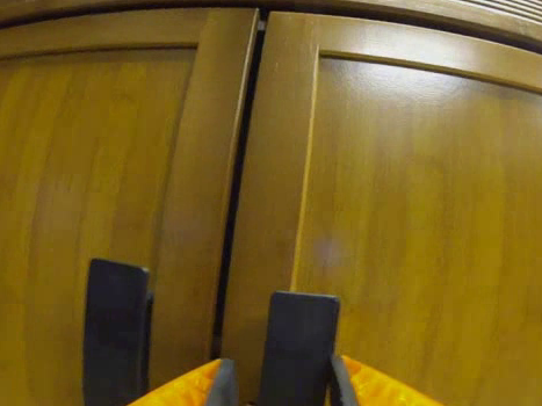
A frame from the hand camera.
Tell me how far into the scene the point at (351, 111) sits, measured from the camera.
19.3 centimetres
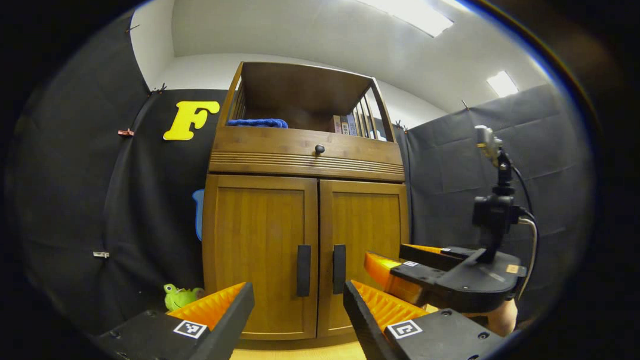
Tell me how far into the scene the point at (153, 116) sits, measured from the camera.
74.3 centimetres
